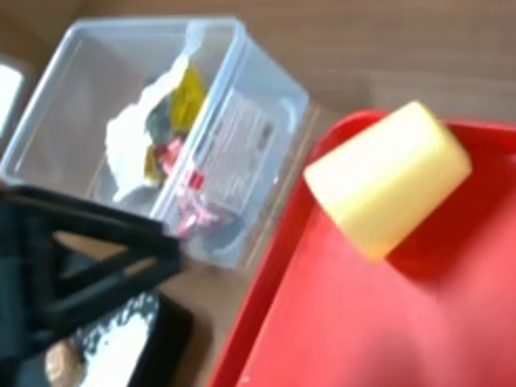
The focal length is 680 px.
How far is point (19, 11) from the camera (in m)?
0.94
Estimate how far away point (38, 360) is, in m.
0.68
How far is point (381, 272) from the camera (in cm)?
44.6
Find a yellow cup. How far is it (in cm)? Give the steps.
Position in the image: (383, 178)
Edge pixels: (335, 220), (444, 128)
Apparent size = √((444 − 335)² + (220 − 128)²) = 143 px
Physical size ≈ 8.3 cm
Depth = focal length × physical size ÷ apparent size = 680 × 8.3 ÷ 143 = 39.5 cm
